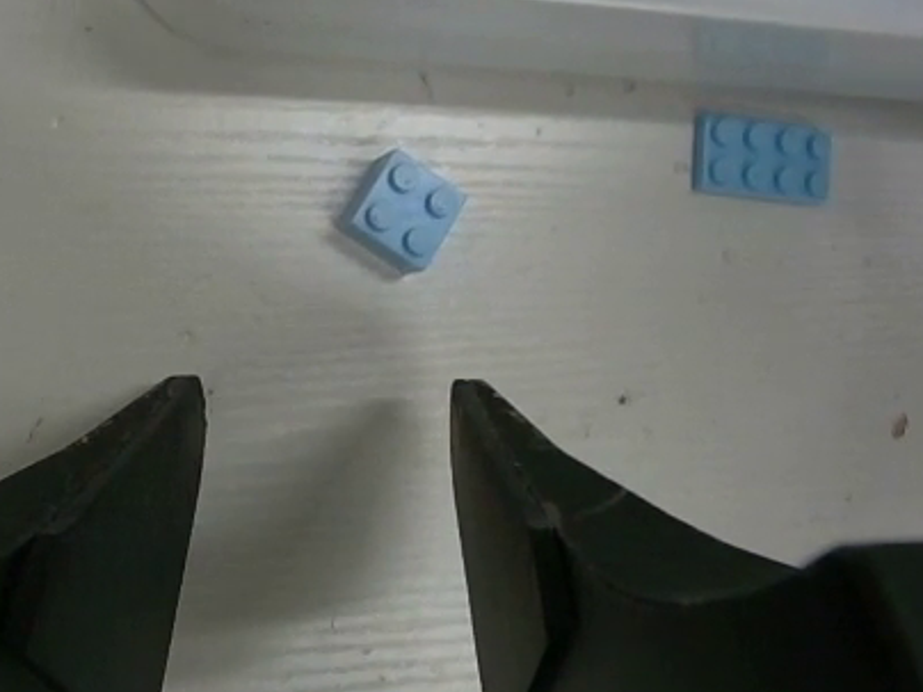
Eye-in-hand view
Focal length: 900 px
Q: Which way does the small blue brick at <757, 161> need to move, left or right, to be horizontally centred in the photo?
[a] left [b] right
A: a
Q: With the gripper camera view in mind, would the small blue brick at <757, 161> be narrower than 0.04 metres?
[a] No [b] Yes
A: b
